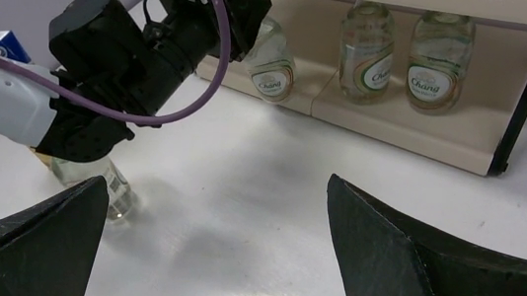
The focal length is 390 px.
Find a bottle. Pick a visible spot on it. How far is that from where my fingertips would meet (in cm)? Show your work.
Where the fingertips would meet: pixel (215, 186), depth ≈ 14.9 cm
Bottle: pixel (443, 37), depth ≈ 41.3 cm
Ahead = object depth - fingertip depth = 41.3 - 14.9 = 26.4 cm
Right of the fingertips ≈ 23.5 cm
Down from the fingertips ≈ -12.8 cm
Straight-line distance = √(ahead² + right² + down²) = √(26.4² + 23.5² + (-12.8)²) = 37.6 cm
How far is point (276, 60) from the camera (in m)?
0.510
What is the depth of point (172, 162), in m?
0.584
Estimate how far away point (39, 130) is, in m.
0.327
